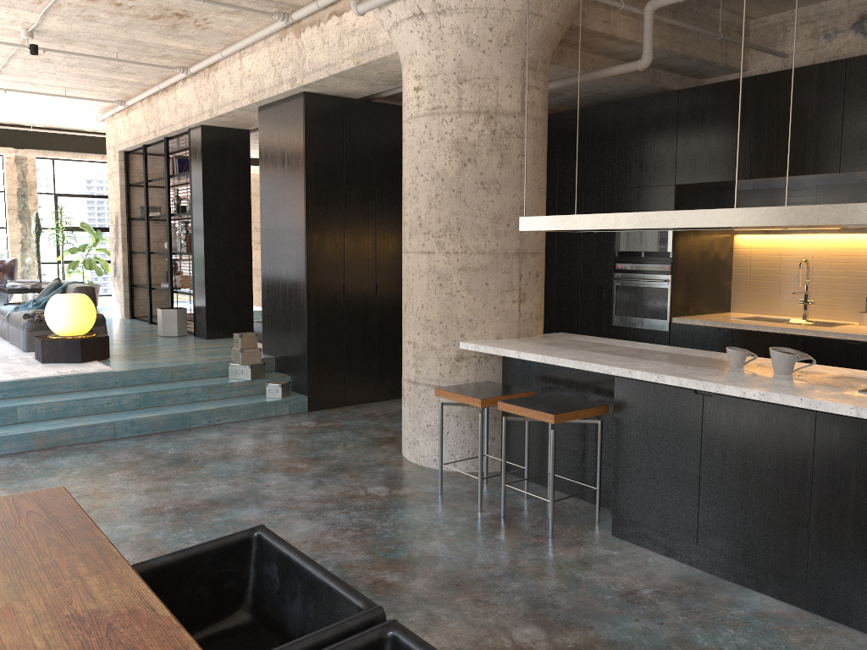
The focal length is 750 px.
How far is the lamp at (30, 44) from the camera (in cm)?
727.2
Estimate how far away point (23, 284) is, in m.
9.891
